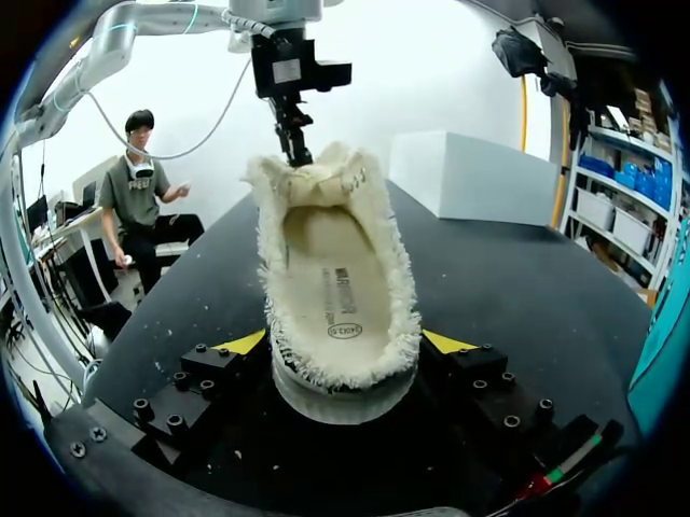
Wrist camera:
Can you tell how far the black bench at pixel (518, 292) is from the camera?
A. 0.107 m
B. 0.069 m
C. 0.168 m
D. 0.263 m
C

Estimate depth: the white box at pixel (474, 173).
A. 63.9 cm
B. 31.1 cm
B

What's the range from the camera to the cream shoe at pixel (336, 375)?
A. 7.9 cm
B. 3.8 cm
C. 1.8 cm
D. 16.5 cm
A

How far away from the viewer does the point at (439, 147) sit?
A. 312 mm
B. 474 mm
A

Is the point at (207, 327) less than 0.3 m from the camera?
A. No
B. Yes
B

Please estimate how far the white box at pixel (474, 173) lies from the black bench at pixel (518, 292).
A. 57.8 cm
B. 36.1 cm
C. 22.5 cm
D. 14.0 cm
C

